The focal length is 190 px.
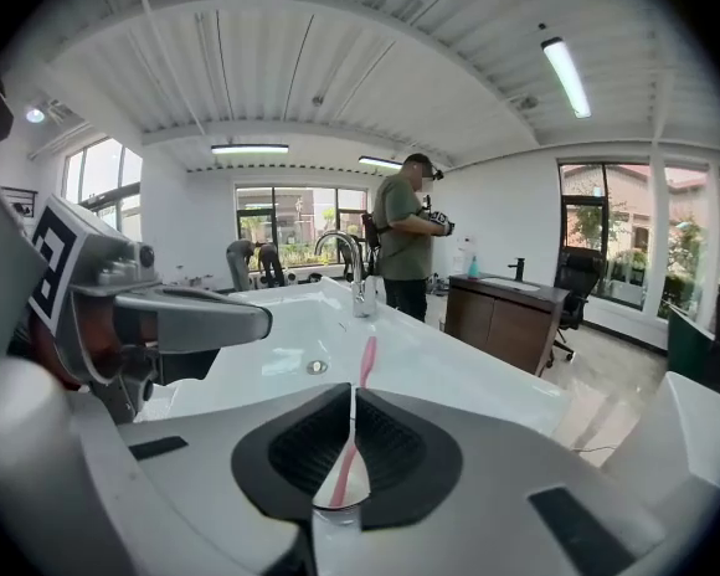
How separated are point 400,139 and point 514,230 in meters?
2.472

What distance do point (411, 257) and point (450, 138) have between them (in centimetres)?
284.5

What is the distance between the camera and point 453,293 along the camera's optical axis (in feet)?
4.472

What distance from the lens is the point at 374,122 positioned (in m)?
2.208

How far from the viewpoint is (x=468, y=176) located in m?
3.157

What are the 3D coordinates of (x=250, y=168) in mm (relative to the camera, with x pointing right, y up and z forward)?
(-2372, 2630, 3357)

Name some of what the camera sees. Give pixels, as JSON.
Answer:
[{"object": "pink toothbrush", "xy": [365, 359]}, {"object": "clear cup", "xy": [333, 523]}]

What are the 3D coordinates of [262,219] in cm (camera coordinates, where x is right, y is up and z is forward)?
(-225.8, 162.0, 395.4)

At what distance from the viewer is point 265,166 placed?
3477 mm

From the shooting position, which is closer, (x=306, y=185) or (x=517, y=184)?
(x=517, y=184)

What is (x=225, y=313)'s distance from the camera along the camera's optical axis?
10.3cm

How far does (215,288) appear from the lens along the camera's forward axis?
3.579 metres

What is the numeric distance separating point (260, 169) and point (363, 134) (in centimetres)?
244.7

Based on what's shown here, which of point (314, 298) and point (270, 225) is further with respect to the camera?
point (270, 225)

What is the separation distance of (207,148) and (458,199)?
4766 mm

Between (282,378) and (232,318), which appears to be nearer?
(232,318)

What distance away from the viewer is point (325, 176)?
4.076 metres

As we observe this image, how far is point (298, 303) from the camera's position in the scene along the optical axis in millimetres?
780
